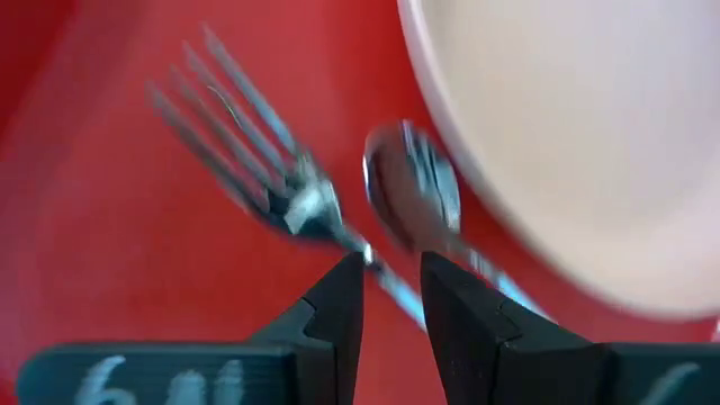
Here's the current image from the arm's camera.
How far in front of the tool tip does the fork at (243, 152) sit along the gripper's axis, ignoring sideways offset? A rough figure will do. 2 cm.
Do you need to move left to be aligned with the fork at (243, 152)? Yep.
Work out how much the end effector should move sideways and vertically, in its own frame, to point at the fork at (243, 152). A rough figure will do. 5 cm to the left; 3 cm up.
